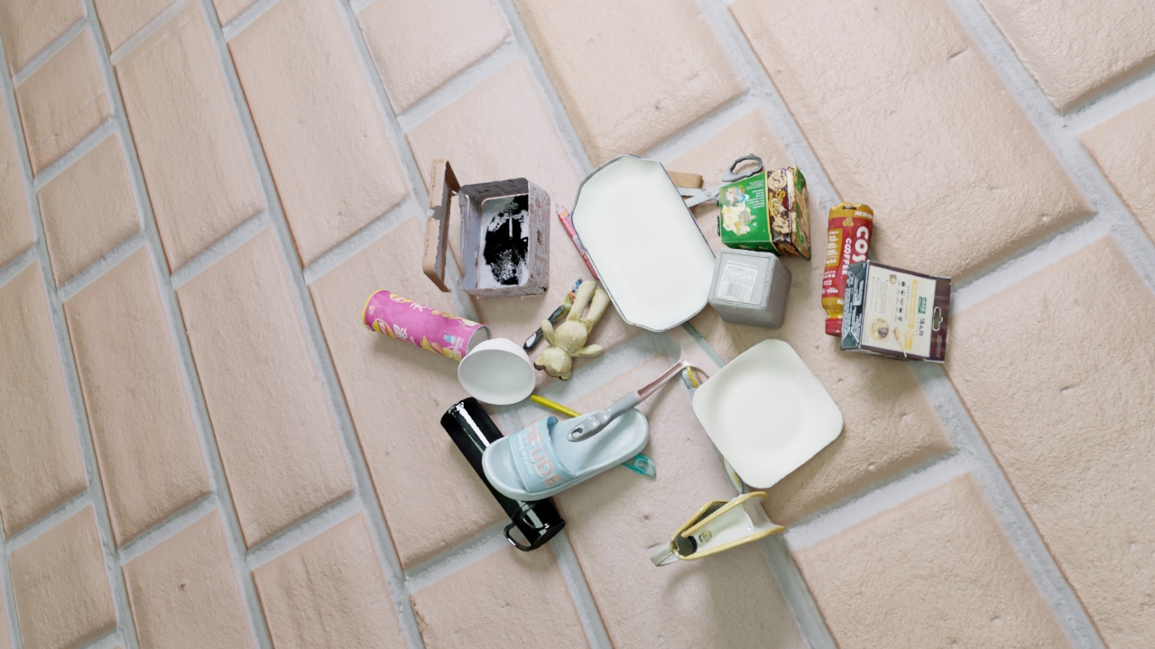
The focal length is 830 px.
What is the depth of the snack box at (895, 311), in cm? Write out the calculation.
Edge pixels: (843, 311), (949, 311)
True size across the view ≈ 13.6 cm
Size in the image = 949 − 843 = 106 px
Distance from the camera = focal length × true size ÷ size in the image = 830 × 13.6 ÷ 106 = 106.5 cm
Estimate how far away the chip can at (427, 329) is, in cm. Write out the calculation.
Edge pixels: (365, 303), (480, 343)
True size across the view ≈ 19.6 cm
Size in the image = √((480 − 365)² + (343 − 303)²) = 122 px
Distance from the camera = focal length × true size ÷ size in the image = 830 × 19.6 ÷ 122 = 133.3 cm
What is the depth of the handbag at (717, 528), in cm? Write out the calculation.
Edge pixels: (650, 557), (769, 518)
True size across the view ≈ 16.2 cm
Size in the image = √((769 − 650)² + (557 − 518)²) = 125 px
Distance from the camera = focal length × true size ÷ size in the image = 830 × 16.2 ÷ 125 = 107.6 cm
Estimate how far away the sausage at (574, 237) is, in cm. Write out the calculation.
Edge pixels: (558, 204), (595, 278)
True size across the view ≈ 12.9 cm
Size in the image = √((595 − 558)² + (278 − 204)²) = 83 px
Distance from the camera = focal length × true size ÷ size in the image = 830 × 12.9 ÷ 83 = 129.0 cm
